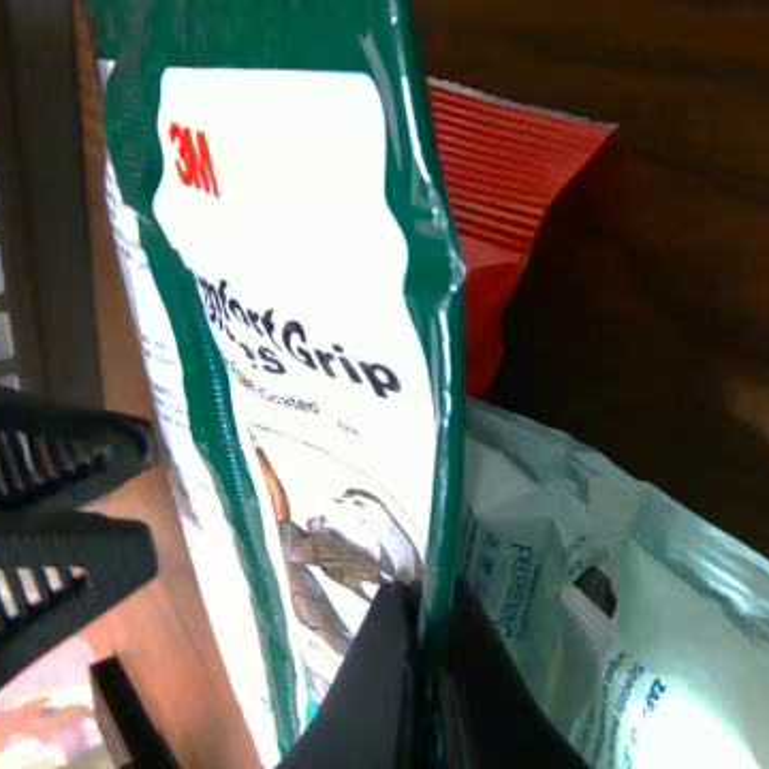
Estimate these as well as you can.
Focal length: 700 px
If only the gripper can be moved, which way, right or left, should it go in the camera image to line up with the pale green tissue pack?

right

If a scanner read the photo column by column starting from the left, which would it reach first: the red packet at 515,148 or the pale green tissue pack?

the red packet

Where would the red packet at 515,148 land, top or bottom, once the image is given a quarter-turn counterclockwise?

top

